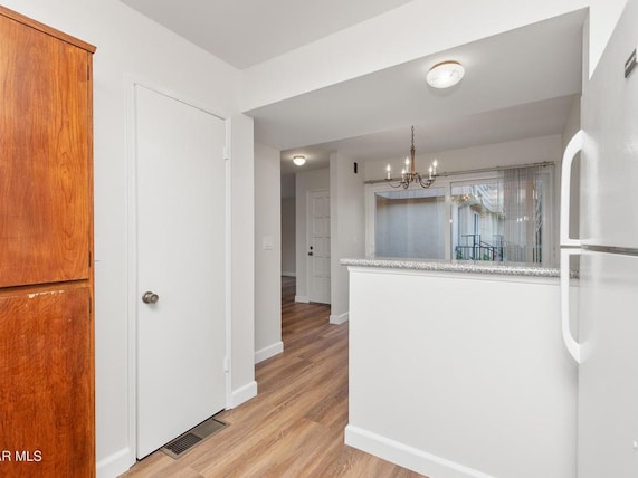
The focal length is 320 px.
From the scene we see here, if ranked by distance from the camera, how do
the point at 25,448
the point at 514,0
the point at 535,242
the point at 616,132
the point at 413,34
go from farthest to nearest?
the point at 535,242, the point at 413,34, the point at 514,0, the point at 25,448, the point at 616,132

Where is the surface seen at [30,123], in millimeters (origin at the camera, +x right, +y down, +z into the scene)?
(-1009, -405, 1124)

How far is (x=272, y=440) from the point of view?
2.04 meters

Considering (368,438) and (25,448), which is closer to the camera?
(25,448)

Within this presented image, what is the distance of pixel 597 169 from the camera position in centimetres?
89

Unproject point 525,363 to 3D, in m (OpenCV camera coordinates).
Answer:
(0.95, 0.57, 1.48)

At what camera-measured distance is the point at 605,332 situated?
84 cm

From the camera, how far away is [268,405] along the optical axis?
2466 mm

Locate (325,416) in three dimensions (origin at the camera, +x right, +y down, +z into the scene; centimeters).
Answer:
(5, 129, 233)

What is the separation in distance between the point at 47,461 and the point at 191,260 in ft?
3.86

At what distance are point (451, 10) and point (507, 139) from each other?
3187 millimetres

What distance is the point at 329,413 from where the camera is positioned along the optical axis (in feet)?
7.73

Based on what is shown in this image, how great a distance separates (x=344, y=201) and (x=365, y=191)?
0.78m

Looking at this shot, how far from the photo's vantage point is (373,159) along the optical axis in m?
5.40

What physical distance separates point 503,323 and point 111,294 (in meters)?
2.01

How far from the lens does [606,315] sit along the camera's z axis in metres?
0.83

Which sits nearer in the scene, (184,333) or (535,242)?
(184,333)

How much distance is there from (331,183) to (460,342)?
357cm

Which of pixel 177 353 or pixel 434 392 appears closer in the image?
pixel 434 392

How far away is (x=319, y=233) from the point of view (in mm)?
6082

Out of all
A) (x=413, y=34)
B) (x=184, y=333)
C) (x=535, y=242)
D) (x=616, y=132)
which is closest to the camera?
(x=616, y=132)

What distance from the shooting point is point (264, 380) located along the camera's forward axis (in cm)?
291

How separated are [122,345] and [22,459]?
695 mm
